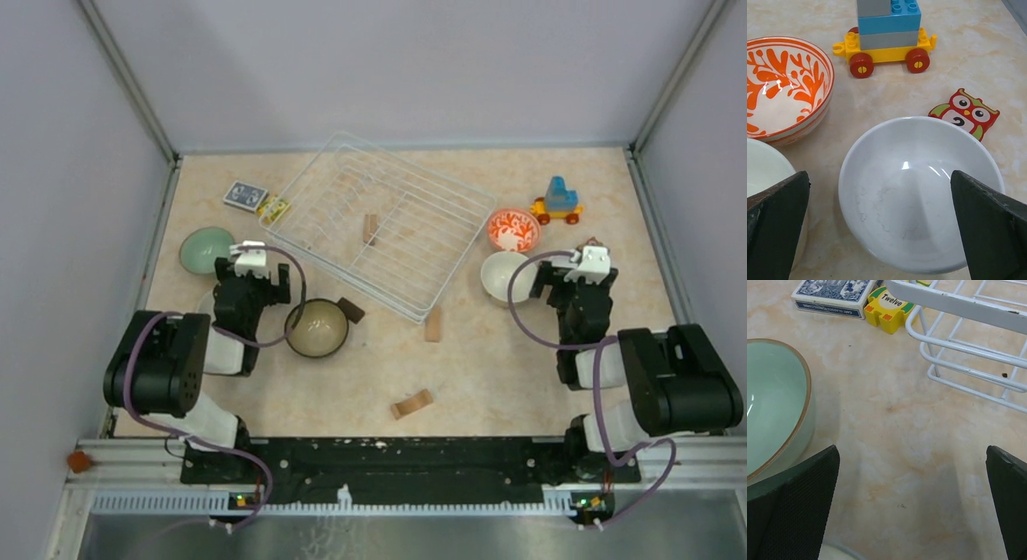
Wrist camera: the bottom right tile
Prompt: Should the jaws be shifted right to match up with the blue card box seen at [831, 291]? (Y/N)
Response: N

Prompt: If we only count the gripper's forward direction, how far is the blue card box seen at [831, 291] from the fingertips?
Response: 8.1 inches forward.

